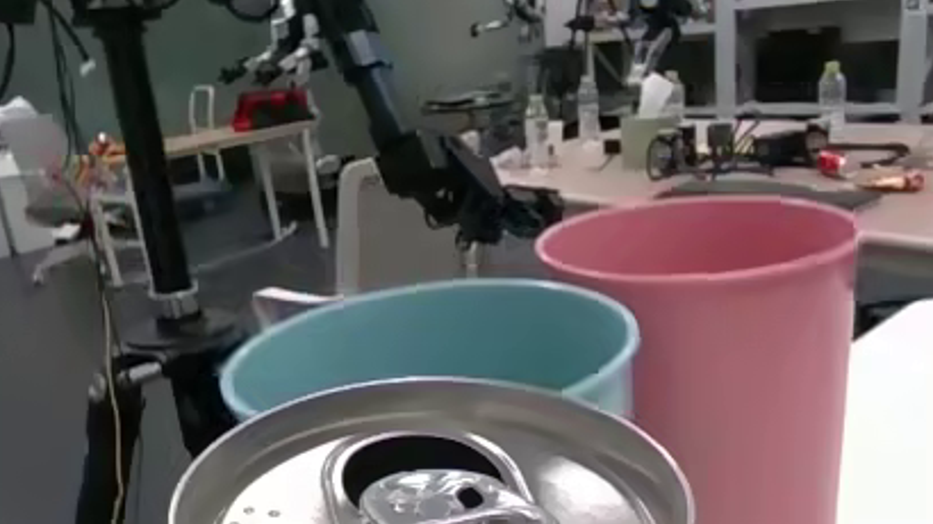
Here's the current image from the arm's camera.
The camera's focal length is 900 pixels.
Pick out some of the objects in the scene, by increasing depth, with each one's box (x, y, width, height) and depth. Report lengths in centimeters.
- light blue plastic bin: [221, 280, 418, 139], 39.0 cm
- white chair: [253, 159, 225, 167], 187.8 cm
- clear plastic bottle: [817, 62, 30, 75], 230.6 cm
- clear plastic bottle: [664, 71, 23, 50], 244.7 cm
- clear plastic bottle: [526, 93, 25, 78], 254.2 cm
- metal shelf: [737, 100, 162, 18], 720.0 cm

